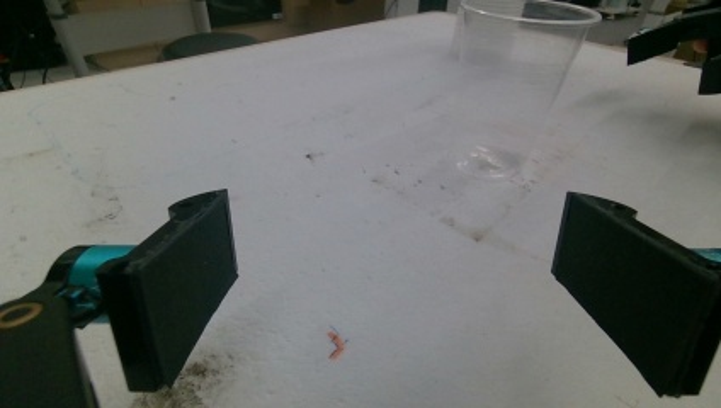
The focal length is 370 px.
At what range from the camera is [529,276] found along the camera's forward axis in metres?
0.17

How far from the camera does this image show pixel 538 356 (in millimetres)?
138

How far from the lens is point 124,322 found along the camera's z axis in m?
0.06

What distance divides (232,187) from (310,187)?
0.05 metres

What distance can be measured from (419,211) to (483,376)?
0.313ft

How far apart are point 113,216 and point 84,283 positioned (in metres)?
0.14

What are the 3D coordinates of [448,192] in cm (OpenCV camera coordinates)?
(5.2, -0.7, 22.2)

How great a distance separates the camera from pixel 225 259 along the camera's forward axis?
3.80 inches

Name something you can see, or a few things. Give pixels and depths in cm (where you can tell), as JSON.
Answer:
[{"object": "single clear plastic cup", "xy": [517, 87]}, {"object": "small orange scrap", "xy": [337, 340], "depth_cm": 14.1}]

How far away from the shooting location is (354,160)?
248mm

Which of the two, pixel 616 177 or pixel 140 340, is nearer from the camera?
pixel 140 340

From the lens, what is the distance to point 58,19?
1361mm

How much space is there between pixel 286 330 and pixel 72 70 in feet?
6.34

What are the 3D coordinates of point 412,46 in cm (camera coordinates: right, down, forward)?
(6.7, -20.6, 48.2)

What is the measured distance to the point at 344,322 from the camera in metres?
0.15

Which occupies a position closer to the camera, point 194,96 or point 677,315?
point 677,315

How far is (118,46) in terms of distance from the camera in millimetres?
1576

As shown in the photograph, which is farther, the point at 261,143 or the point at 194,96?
the point at 194,96
